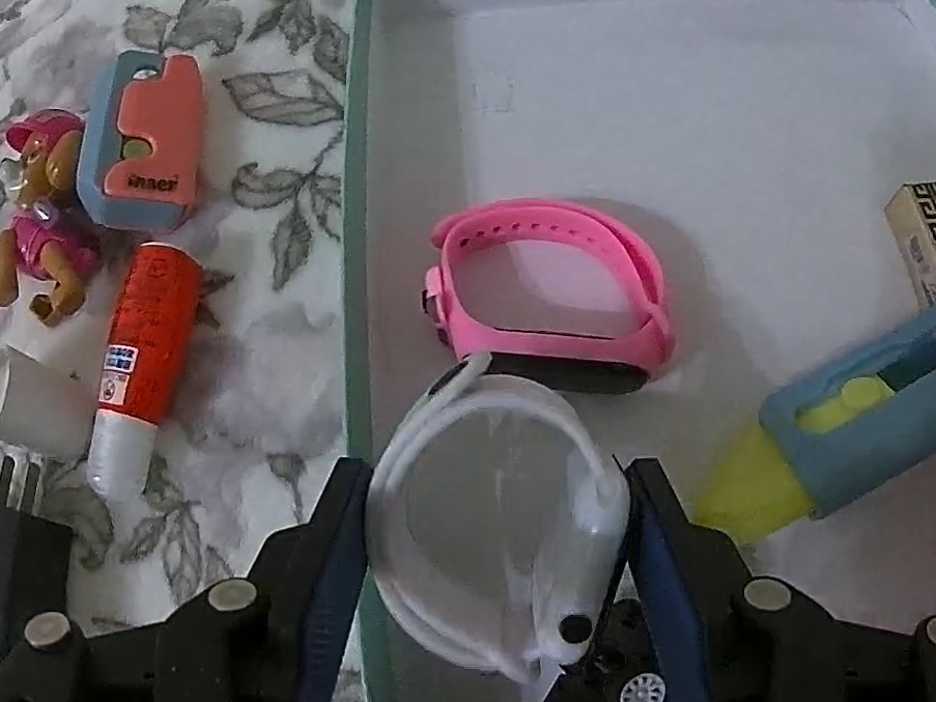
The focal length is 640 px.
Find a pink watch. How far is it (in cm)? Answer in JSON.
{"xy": [596, 365], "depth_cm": 14.6}
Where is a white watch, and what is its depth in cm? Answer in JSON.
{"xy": [463, 626], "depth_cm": 10.7}
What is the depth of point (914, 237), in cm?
16.1
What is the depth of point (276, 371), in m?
0.17
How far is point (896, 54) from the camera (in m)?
0.20
